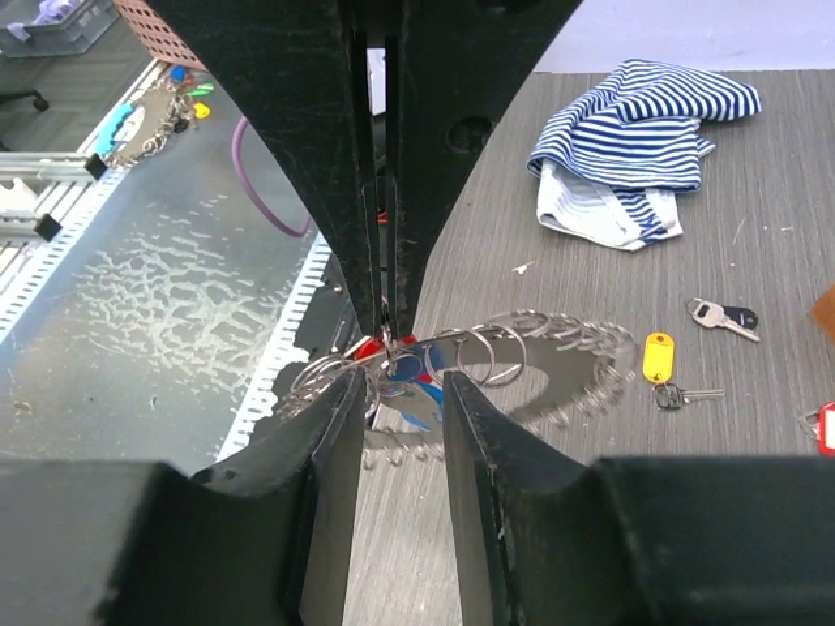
Which side of the red tag located at x=827, y=411 is the yellow tag located at x=659, y=348 not on, left or right?
=> Right.
Is more or less of the yellow tag located at x=659, y=348 found on the photo's left half than on its right half?
=> Less.
Which side of the red tag located at x=827, y=411 is the inner side, facing the red-tagged key located at x=372, y=346, in the image, left or right?
=> Left.
A robot must reject the incorrect claim about distance to the camera. Which does it reject: the red-tagged key located at x=372, y=346 is nearer or the yellow tag located at x=659, y=348 is nearer?
=> The yellow tag is nearer.
If the red-tagged key located at x=372, y=346 and the red tag located at x=827, y=411 were towed in a line straight toward the camera, would the red tag located at x=827, y=411 be in front?
=> No.
